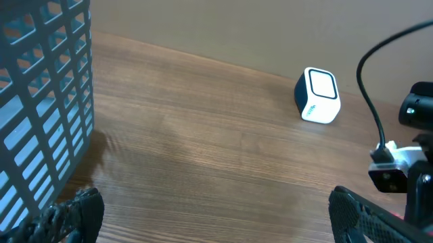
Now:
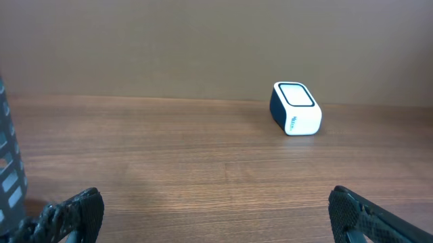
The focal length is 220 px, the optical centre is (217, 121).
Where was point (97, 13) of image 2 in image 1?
out of view
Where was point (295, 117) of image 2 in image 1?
[314, 106]
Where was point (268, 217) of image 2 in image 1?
[265, 184]
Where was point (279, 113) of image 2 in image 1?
[301, 98]
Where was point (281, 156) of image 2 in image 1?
[290, 138]
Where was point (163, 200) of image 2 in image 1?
[188, 152]
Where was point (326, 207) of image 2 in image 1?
[313, 188]
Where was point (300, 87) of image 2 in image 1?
[329, 77]
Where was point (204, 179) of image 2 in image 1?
[222, 143]
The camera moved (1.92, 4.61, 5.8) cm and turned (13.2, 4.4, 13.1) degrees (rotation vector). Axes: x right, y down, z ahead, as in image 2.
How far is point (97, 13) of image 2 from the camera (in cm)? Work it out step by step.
Same point in image 1: out of view, so can't triangulate
Depth by eye: about 49.1 cm
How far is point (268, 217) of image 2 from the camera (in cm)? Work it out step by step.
Same point in image 1: (265, 184)
Lens distortion: small
Corrected for the turn = (265, 184) rotated by (-13.2, -4.4, -13.1) degrees = (271, 230)
Shift in y = 230 - 217 = 13 px
Pixels from centre = 230 - 121 = 109 px
Depth = (focal length * move down - pixels from centre * move ahead) / shift = (220 * 4.61 - 109 * 5.8) / 13 = (1014.2 - 632.2) / 13 = 382 / 13 = 29.4 cm
